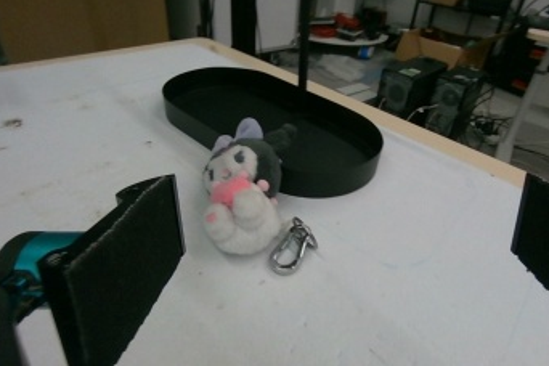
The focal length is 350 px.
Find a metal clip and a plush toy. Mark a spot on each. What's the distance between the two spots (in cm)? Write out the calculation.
Metal clip: pixel (299, 235), depth ≈ 28.0 cm
Plush toy: pixel (243, 170), depth ≈ 26.6 cm
Gap in the image plane ≈ 6.7 cm
Depth gap = 28.0 - 26.6 = 1.4 cm
Distance = √(gap in the image plane² + depth gap²) = √(6.7² + 1.4²) = 6.8 cm
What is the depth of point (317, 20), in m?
2.821
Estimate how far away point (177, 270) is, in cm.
24.3
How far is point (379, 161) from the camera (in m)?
0.392
